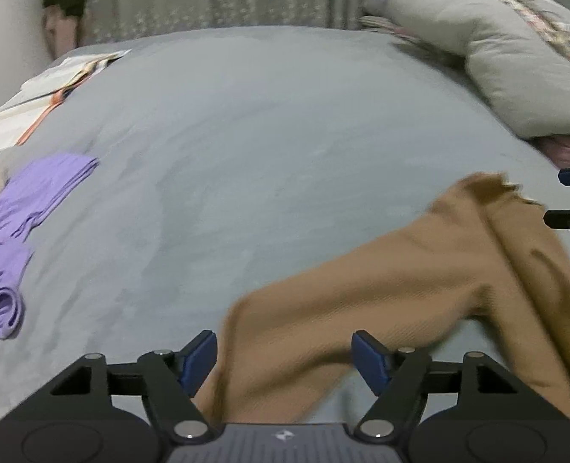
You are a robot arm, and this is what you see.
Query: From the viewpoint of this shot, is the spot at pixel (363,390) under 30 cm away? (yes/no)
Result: Yes
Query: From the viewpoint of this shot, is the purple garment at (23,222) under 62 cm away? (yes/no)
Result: Yes
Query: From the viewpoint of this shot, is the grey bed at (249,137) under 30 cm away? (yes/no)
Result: No
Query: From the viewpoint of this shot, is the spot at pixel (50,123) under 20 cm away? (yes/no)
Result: No
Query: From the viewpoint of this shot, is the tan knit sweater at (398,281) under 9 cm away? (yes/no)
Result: No
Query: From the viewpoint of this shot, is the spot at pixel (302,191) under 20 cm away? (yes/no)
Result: No
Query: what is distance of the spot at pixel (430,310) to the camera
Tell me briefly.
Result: 21 cm or so.
